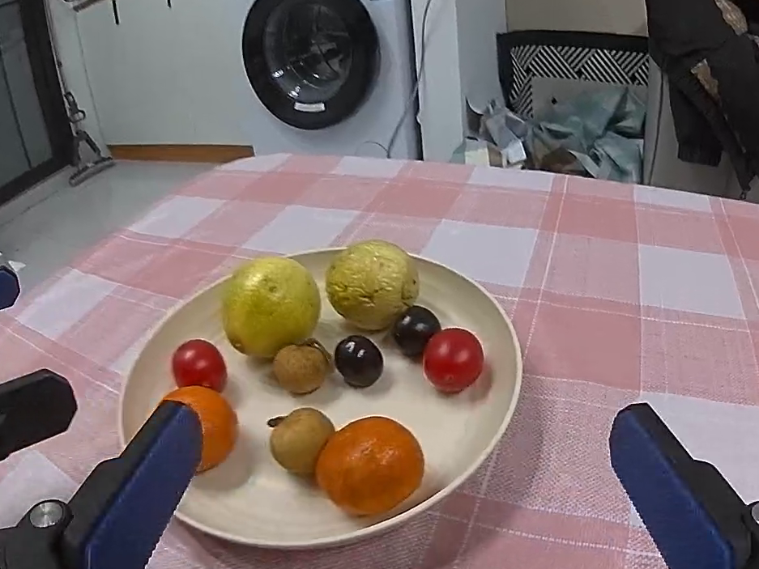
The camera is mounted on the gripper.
Select up or down. In the frame, which way is the dark glossy fruit at column 358, row 356 from the cream plate at column 250, row 503?
A) up B) down
A
What horizontal direction, left or right, takes the small red tomato at column 453, row 356 to the small brownish-green fruit at column 300, row 437 in this picture?
A) right B) left
B
State whether the small red tomato at column 453, row 356 lies to the right or left of the cream plate at column 250, row 503 as seen in the image.
A) right B) left
A
Would the small red tomato at column 453, row 356 be narrow enough for fingers opened to 4 cm?
A) No B) Yes
B
In the image, is the cream plate at column 250, row 503 down or up with respect to the small red tomato at column 453, row 356?
A) down B) up
A
What 3D move in camera directions (left/right, up/down, forward/back) takes the small brownish-green fruit at column 300, row 437 to the position of the dark glossy fruit at column 358, row 356?
A) right: 2.0 cm / up: 2.7 cm / forward: 4.4 cm B) left: 2.0 cm / up: 2.7 cm / forward: 4.4 cm C) left: 2.0 cm / down: 2.7 cm / forward: 4.4 cm D) right: 2.0 cm / down: 2.7 cm / forward: 4.4 cm
A
